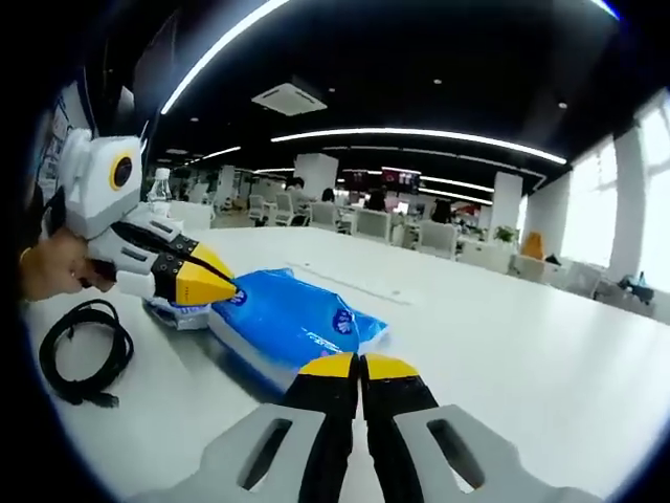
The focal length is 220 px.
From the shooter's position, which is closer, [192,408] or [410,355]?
[192,408]

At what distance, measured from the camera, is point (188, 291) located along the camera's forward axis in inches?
4.88

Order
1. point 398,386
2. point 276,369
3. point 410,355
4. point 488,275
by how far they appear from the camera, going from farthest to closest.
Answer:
point 488,275 > point 410,355 > point 276,369 > point 398,386

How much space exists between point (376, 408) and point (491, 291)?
56.4cm

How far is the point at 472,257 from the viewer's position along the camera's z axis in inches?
103.67

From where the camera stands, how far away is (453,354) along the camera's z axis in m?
0.218

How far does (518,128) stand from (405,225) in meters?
2.568

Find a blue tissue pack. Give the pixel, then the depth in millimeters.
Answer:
[288, 320], 150 millimeters

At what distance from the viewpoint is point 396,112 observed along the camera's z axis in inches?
119.08

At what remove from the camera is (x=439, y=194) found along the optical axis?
4406mm

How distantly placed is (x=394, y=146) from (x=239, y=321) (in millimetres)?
4783

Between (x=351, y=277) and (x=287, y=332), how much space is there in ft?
1.016

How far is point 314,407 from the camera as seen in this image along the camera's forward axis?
0.210 feet

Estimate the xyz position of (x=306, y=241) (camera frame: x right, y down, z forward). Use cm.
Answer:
(-16.7, -4.7, 77.8)

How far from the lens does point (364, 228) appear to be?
106.57 inches

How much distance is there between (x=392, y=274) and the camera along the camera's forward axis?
0.526 meters

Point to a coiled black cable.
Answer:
(79, 362)

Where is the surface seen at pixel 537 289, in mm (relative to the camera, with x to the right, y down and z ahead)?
(693, 131, 612)

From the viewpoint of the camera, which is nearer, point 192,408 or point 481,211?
point 192,408

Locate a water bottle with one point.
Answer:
(159, 191)
